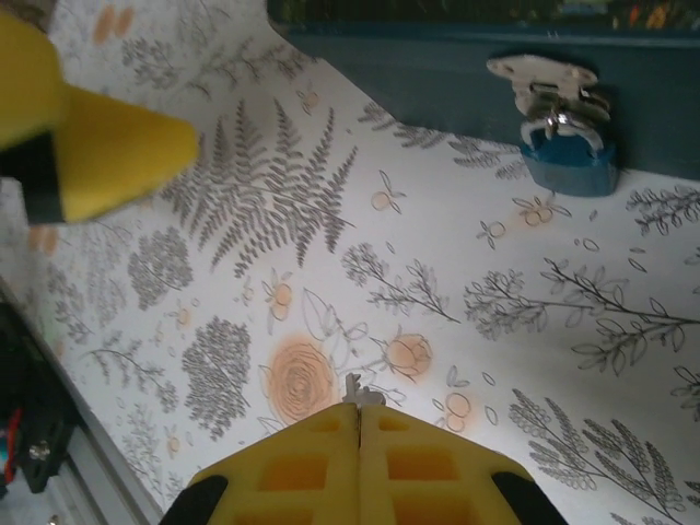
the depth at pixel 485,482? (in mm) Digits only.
61
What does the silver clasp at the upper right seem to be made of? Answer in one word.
metal
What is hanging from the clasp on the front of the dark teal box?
a teal padlock
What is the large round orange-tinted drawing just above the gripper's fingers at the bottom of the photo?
a rose-like flower
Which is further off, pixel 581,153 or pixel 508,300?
pixel 508,300
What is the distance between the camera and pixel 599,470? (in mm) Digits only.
125
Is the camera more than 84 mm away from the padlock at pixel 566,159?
Yes
